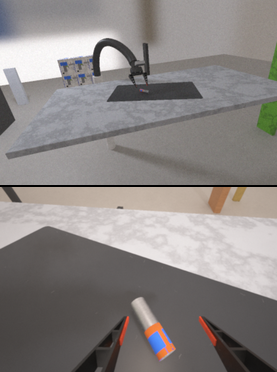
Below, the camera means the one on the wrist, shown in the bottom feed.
Do you need to move left to be aligned with the battery? Answer yes or no.
Yes

How far in front of the end effector tip, along its axis, is the battery (m)?
About 0.010 meters.

Vertical misalignment, gripper frame, to the battery: how much and which way (m)?
Shift 0.019 meters down to line up.

